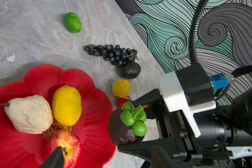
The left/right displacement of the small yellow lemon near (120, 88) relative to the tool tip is four centimetres right.
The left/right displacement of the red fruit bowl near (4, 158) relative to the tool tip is seventeen centimetres left.
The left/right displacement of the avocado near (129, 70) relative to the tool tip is eight centimetres right.
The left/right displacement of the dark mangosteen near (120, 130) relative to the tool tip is two centimetres right.
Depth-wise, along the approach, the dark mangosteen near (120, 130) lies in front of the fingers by seven centimetres.
